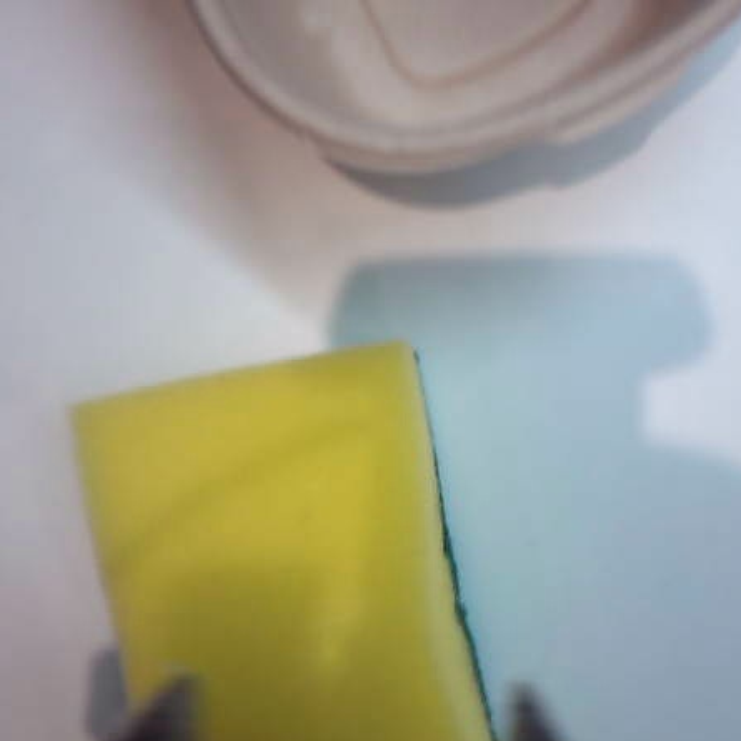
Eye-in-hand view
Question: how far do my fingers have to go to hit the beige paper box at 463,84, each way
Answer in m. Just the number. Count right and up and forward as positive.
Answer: 0.016, 0.053, 0.117

